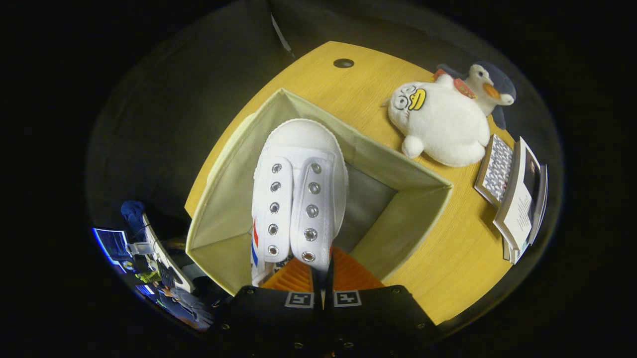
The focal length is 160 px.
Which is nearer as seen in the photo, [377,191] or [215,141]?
[377,191]

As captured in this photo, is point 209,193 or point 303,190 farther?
point 209,193

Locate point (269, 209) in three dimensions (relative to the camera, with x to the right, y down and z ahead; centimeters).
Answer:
(-3.7, 1.9, 10.9)

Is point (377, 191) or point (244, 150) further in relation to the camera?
point (377, 191)

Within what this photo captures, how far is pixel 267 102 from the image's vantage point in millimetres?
135

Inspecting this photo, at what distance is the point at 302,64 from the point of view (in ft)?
1.157

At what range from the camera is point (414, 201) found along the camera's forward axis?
6.43 inches

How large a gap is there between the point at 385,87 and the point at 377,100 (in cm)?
5.8

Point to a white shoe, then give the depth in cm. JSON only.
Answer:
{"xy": [299, 189], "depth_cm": 11.0}

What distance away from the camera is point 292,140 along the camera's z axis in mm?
119

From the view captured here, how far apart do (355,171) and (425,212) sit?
17.6cm

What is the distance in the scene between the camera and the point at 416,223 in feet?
0.416

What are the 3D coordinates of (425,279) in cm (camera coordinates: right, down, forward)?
(21.7, 23.0, 24.0)

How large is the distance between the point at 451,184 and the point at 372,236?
0.155m

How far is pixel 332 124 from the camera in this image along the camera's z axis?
0.149 meters

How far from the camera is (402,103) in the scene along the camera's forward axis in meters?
0.217

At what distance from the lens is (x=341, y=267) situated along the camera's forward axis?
0.331 feet

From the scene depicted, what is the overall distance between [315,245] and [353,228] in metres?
0.186

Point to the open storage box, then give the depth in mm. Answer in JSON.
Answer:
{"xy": [423, 219], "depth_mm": 119}
